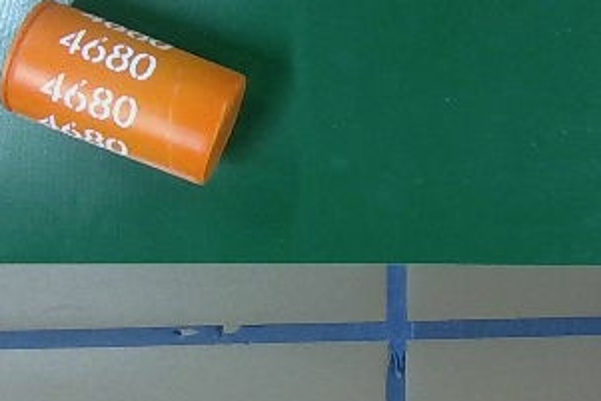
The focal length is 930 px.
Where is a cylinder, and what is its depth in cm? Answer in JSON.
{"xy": [96, 82], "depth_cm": 34.5}
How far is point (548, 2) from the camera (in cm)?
36.7
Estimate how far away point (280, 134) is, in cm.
37.8
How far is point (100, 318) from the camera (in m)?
0.467
